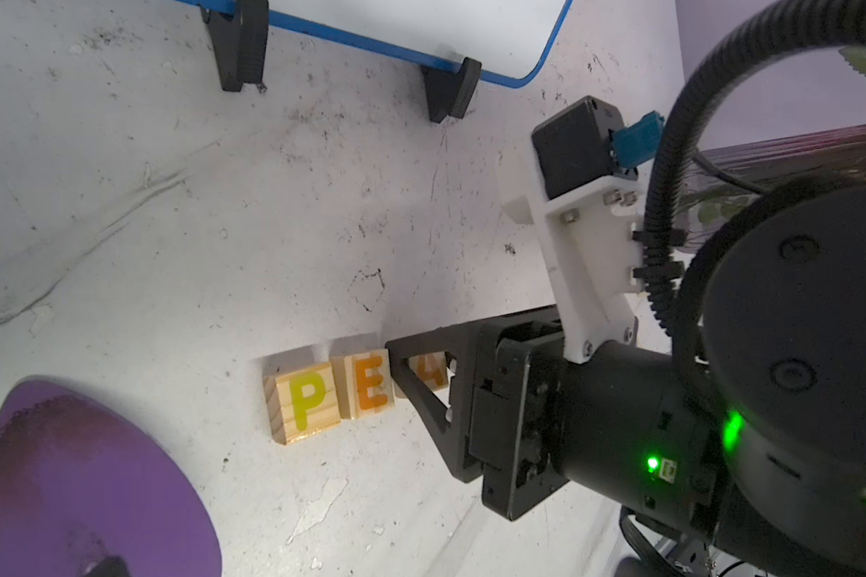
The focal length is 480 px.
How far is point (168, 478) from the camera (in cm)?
17.2
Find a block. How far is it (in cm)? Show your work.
Location: (302, 393)
Edge pixels: (269, 412), (336, 395)
Size in pixels = √((336 − 269)² + (412 − 395)²) = 69 px
Real size ≈ 3.2 cm
Depth = focal length × real size ÷ size in pixels = 480 × 3.2 ÷ 69 = 22.3 cm
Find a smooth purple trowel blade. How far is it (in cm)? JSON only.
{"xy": [81, 490], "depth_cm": 15.9}
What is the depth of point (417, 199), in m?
0.29
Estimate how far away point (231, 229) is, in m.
0.22
